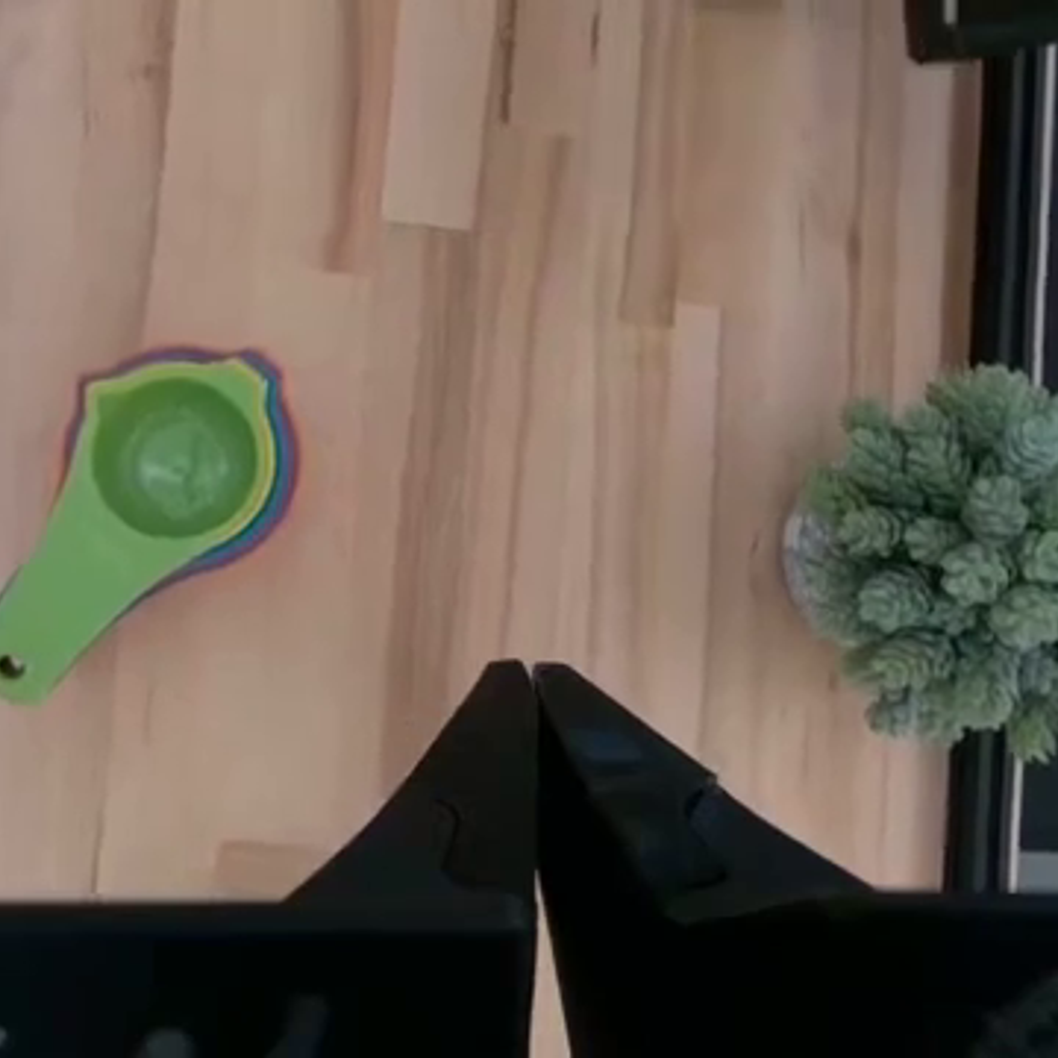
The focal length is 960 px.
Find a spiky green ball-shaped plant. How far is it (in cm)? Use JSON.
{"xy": [1012, 586], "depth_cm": 32.5}
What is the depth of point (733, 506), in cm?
44.1
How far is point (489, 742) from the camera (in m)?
0.083
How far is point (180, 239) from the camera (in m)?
0.399
